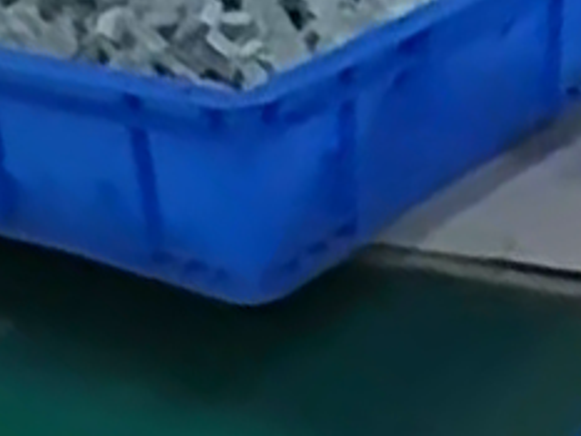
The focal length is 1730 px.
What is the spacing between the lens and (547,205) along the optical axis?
98.3cm

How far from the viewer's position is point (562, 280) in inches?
37.11

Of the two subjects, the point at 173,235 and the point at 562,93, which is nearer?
the point at 173,235

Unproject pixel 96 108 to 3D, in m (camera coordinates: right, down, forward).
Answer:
(-0.100, -0.056, 0.885)

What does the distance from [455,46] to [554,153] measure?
116 mm

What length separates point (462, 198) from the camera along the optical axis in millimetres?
983

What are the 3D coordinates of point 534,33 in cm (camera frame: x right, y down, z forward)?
(14.6, -11.0, 103.3)

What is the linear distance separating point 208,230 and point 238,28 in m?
0.196

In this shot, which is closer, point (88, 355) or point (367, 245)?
point (367, 245)

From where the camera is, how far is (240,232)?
0.882 metres

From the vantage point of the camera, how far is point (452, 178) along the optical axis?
99.8 cm

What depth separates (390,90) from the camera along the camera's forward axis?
914mm

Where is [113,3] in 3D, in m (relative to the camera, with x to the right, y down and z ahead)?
(-0.107, -0.129, 1.044)

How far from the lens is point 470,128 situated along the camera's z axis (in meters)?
1.005

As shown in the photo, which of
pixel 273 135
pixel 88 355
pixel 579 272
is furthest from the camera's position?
pixel 88 355

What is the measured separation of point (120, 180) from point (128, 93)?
56mm

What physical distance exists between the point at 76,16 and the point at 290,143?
24.6cm

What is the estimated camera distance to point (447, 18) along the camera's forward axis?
0.951 metres

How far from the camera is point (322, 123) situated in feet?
2.868

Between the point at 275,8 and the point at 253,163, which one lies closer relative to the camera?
the point at 253,163

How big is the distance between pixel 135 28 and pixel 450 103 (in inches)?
7.67

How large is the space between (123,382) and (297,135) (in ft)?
0.798

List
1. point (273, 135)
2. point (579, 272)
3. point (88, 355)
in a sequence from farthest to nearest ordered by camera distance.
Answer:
1. point (88, 355)
2. point (579, 272)
3. point (273, 135)
